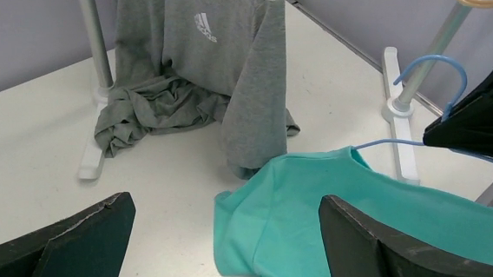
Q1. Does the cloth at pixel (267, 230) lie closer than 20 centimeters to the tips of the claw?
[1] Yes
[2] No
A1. 2

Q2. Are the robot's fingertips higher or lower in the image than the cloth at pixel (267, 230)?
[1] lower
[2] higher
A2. 2

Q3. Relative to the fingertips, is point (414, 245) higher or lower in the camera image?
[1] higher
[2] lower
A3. 2

